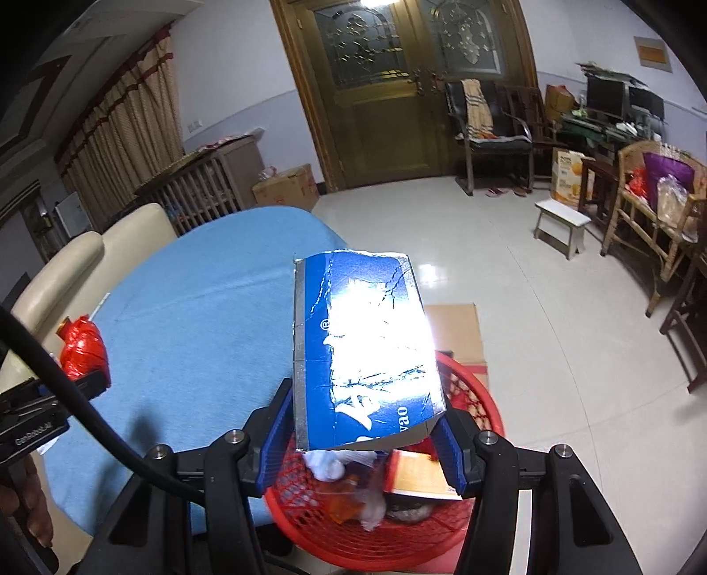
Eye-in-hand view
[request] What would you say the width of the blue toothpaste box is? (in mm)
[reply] ~53mm
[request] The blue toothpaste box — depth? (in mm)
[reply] ~93mm
